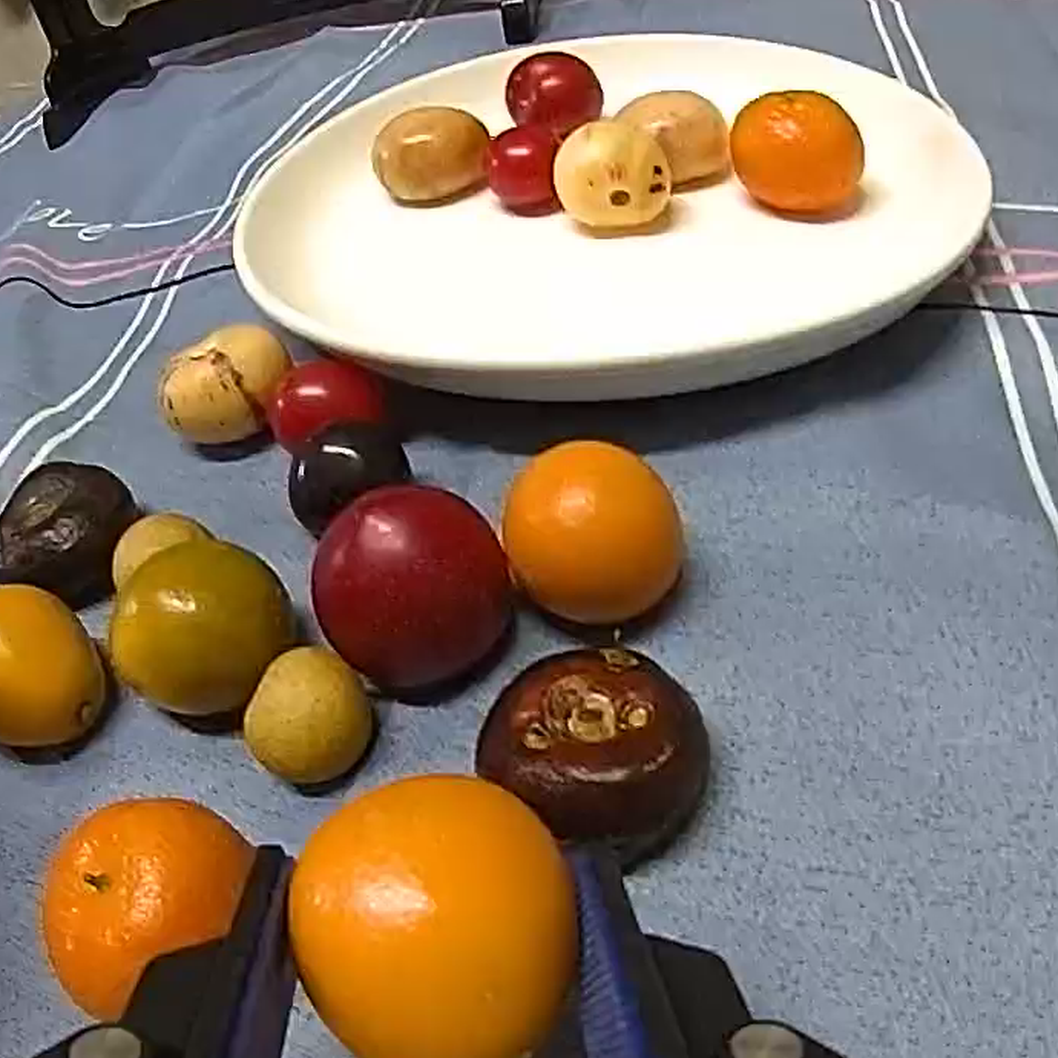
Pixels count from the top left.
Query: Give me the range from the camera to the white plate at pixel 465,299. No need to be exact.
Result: Approx. 29 cm
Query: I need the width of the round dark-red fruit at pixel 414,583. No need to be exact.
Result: Approx. 4 cm
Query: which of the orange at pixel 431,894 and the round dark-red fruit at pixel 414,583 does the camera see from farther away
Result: The round dark-red fruit
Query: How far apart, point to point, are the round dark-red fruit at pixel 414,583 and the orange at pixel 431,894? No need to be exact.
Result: Approx. 9 cm
